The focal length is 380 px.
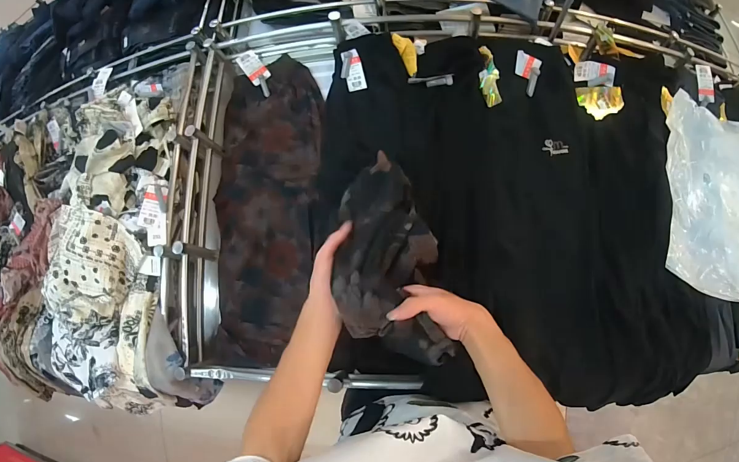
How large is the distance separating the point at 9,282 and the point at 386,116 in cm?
104.5

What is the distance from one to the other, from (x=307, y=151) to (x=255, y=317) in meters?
0.356

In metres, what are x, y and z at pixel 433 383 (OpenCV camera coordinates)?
(0.106, 0.242, 0.565)

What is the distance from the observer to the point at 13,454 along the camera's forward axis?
3.995ft

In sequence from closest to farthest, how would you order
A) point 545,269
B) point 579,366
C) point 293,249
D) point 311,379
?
1. point 311,379
2. point 579,366
3. point 545,269
4. point 293,249

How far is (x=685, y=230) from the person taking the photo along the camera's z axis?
610 mm

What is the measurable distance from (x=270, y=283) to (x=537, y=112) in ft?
2.072

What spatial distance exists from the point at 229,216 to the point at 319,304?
1.248 feet

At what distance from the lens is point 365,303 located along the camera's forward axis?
1.489 feet

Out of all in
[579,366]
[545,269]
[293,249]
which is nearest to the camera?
[579,366]

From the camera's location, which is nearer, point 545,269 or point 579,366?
point 579,366

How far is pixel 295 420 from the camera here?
0.419 metres

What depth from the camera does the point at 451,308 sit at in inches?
18.02

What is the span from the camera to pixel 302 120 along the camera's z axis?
2.564 ft

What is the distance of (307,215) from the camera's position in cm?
75.0

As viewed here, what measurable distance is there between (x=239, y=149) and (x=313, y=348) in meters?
0.503

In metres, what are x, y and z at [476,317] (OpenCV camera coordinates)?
(0.137, 0.107, 0.456)

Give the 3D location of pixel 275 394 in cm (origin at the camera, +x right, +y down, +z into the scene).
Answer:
(-11.7, 20.4, 43.1)

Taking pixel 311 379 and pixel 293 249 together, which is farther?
pixel 293 249

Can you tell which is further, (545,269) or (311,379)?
(545,269)

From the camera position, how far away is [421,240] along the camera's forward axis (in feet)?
1.652

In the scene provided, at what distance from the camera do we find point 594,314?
1.896ft

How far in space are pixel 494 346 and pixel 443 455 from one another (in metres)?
0.149
